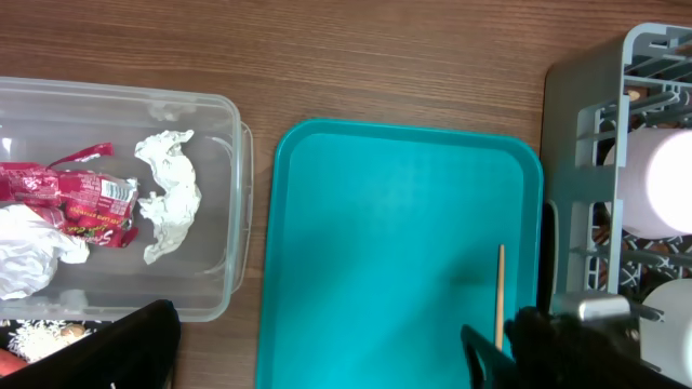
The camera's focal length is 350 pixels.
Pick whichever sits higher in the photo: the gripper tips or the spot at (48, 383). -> the gripper tips
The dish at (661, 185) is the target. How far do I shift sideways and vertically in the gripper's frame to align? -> 11.6 inches to the right / 2.4 inches down
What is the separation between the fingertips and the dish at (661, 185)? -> 14.8 inches
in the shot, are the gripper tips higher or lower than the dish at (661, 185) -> lower
